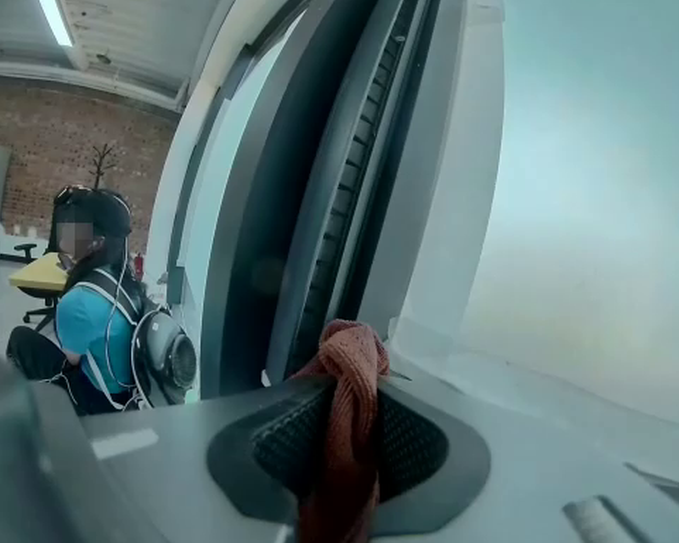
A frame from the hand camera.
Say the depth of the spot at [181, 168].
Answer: 1.974 meters
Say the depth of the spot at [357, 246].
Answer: 0.127 meters
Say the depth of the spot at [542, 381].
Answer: 0.088 meters
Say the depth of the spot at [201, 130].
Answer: 1.949 meters
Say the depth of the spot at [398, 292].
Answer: 0.156 meters
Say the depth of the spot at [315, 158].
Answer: 0.120 meters
